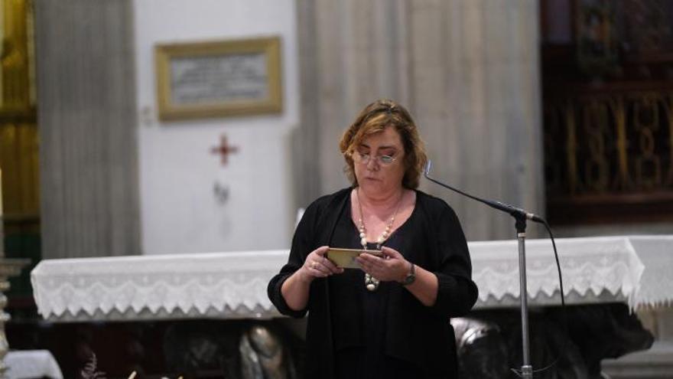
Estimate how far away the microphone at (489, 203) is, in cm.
981.2
